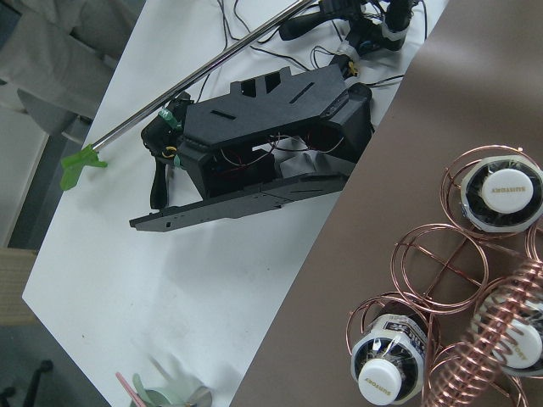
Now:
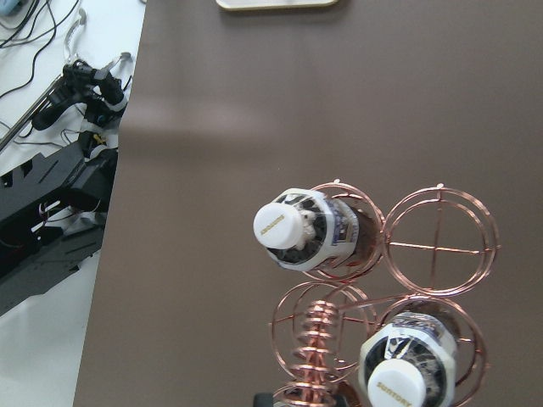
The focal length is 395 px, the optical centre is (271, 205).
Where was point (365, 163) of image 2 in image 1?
out of view
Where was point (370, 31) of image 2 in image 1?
out of view
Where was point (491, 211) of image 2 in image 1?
out of view
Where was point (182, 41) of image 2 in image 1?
out of view
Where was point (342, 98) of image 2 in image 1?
out of view
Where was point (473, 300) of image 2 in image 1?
out of view
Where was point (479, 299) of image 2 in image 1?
out of view
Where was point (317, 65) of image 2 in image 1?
out of view
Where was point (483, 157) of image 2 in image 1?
out of view
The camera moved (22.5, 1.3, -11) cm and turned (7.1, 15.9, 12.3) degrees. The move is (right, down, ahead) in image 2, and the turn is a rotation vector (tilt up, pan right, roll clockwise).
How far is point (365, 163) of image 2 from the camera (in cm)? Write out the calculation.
Match in image 1: out of view, so can't triangulate
Depth by eye ≈ 56.2 cm
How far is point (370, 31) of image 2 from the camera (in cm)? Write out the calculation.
Match in image 1: out of view, so can't triangulate
Depth by eye ≈ 57.6 cm
